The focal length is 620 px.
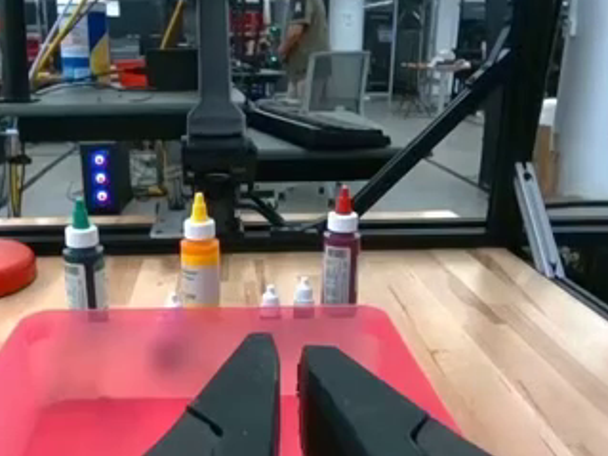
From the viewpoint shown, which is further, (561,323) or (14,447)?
(561,323)

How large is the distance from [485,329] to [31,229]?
1.974 ft

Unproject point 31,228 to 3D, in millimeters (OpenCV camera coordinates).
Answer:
(-382, 0, 829)

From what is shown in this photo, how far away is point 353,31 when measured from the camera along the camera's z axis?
15.355 ft

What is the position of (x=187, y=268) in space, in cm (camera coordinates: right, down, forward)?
(-10.5, 3.6, 54.7)

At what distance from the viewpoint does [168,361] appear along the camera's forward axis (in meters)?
0.441

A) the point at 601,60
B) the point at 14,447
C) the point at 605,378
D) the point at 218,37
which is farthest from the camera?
the point at 601,60

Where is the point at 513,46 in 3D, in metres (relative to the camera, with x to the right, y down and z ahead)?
(0.253, -0.221, 0.795)

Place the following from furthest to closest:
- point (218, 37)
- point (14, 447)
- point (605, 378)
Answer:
point (218, 37) → point (605, 378) → point (14, 447)

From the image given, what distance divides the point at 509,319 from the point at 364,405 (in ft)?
1.904

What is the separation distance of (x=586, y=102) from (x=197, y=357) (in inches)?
155.55

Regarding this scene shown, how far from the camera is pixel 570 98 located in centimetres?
393.6

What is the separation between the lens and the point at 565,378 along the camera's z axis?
20.45 inches

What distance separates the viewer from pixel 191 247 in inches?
21.41

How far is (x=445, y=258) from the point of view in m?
0.784

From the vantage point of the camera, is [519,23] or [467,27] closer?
[519,23]

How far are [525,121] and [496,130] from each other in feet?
0.123

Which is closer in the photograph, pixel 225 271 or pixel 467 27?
pixel 225 271

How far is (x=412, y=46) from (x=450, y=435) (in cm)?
490.9

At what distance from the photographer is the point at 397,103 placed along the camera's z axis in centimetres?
466.5

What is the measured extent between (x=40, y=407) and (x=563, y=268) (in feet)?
1.941

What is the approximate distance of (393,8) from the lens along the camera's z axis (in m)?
4.599

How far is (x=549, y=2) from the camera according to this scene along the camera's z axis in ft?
2.551
